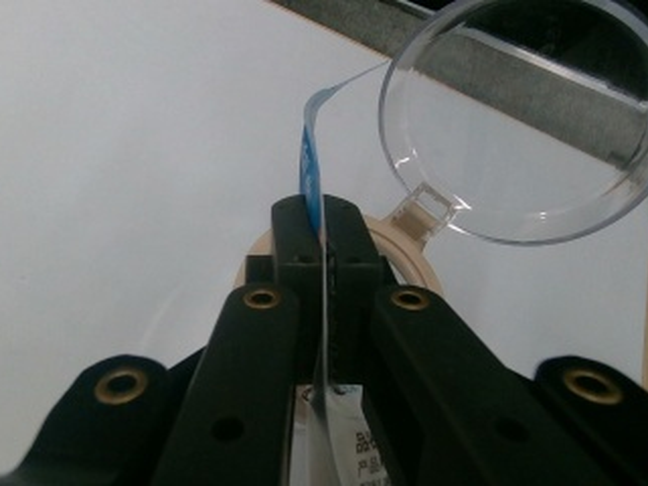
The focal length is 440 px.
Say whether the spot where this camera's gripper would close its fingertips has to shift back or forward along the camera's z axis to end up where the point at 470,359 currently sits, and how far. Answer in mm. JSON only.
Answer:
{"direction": "back", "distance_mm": 46}

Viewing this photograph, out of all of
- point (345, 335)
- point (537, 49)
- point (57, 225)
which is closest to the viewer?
point (345, 335)

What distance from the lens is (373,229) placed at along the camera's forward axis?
17.4 centimetres

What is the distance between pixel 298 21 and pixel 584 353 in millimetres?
308

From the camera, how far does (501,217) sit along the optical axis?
156 mm

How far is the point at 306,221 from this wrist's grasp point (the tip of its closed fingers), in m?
0.010

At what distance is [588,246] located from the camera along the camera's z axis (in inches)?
12.74

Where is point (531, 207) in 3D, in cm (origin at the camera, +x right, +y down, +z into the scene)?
(6.7, -1.2, 15.1)

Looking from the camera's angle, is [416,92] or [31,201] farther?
[31,201]

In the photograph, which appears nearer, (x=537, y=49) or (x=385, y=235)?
(x=537, y=49)

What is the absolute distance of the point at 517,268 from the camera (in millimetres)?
301

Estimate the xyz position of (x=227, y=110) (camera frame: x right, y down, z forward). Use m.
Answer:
(-0.066, -0.090, 0.294)

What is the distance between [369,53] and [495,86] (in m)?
0.228

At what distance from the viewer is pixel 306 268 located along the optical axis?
0.288 ft

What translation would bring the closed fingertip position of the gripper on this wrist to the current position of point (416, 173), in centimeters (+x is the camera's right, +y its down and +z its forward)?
(3.4, -2.7, 4.9)

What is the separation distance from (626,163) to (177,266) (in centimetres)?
20.5

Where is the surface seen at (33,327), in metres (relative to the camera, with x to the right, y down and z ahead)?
(-0.149, 0.043, 0.211)

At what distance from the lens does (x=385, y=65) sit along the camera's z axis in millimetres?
348

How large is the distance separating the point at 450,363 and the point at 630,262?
32.8 centimetres

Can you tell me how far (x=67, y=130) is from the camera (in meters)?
0.259

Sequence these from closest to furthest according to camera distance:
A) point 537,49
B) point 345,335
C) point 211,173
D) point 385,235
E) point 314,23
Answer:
point 345,335 → point 537,49 → point 385,235 → point 211,173 → point 314,23

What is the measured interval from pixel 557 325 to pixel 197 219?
0.235 metres

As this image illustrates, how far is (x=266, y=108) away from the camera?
0.993 ft

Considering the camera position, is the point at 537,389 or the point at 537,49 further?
the point at 537,49

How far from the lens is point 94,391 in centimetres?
5.7

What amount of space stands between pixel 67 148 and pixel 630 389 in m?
0.286

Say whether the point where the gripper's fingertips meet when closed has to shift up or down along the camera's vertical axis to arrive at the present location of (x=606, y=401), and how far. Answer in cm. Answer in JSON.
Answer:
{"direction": "down", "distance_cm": 2.0}
